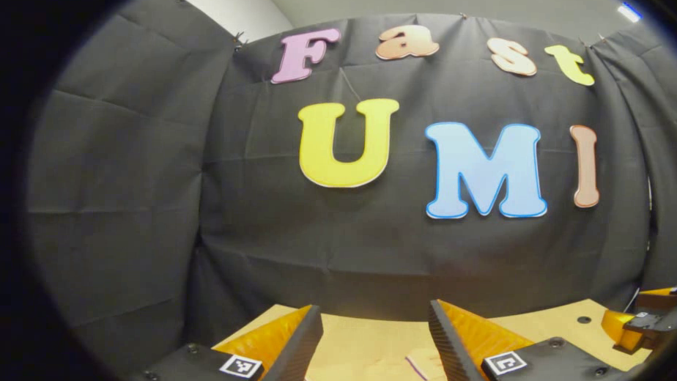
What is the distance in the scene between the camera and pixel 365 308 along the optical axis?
663mm

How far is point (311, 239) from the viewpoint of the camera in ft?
2.541

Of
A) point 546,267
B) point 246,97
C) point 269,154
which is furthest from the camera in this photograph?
point 246,97

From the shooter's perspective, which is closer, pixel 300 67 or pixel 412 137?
pixel 412 137

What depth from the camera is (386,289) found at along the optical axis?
0.653 metres

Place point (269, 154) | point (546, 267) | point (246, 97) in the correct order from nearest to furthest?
point (546, 267) < point (269, 154) < point (246, 97)

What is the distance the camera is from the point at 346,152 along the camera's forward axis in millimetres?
820

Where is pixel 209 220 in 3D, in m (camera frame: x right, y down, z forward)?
(-0.591, 0.147, 0.940)

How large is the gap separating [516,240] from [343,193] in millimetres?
593

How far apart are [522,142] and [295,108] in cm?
88.2

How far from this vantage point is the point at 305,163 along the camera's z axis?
0.842 meters

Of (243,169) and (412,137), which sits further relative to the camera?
(243,169)

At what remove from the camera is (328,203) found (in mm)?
781

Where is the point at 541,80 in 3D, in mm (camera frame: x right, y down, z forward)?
(817, -554, 597)

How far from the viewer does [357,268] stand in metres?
0.696

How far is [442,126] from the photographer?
70.3 cm

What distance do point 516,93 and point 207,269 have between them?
154.9 centimetres

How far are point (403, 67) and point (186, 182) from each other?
110.9cm

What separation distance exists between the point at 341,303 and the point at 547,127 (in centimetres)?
103.1

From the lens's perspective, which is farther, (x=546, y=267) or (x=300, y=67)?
(x=300, y=67)

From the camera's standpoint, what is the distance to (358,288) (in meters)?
0.680

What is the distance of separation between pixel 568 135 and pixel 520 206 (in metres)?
0.428

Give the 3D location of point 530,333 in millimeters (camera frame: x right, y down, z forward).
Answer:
(523, 468, 369)
